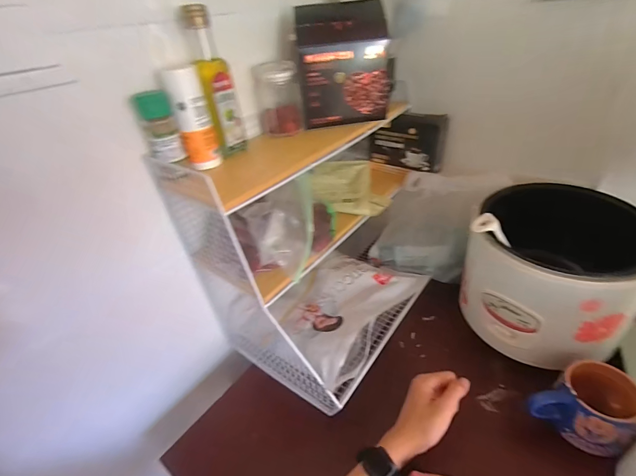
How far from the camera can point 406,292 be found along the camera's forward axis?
624 millimetres

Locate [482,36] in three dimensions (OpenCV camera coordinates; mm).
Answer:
(280, -343, 538)

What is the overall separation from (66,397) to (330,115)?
0.617 m

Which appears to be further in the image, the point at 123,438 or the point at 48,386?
the point at 123,438

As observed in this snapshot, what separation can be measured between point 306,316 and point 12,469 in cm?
48.5

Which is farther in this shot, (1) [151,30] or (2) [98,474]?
(2) [98,474]

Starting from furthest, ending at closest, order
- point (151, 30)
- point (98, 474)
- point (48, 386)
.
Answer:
point (98, 474)
point (48, 386)
point (151, 30)

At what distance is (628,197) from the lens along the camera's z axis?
1.659 feet

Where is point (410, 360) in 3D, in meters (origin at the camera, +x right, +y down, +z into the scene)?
(0.172, 0.227, 0.594)

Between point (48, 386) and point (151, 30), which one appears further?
point (48, 386)

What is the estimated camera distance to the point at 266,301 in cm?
45.7

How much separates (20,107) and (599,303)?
69.6 cm

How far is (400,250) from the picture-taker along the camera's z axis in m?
0.669

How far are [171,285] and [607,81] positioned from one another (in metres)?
0.753

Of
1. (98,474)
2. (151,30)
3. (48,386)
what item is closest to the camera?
(151,30)

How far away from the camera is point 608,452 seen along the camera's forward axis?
1.352ft

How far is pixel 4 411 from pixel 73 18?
0.522 m

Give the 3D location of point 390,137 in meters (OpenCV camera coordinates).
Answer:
(0.150, -0.205, 0.655)

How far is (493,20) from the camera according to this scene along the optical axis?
20.23 inches

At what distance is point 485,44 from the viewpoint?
544 millimetres

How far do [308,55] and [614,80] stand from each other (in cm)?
45.7

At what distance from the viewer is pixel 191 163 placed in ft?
1.497

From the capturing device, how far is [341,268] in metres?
0.620
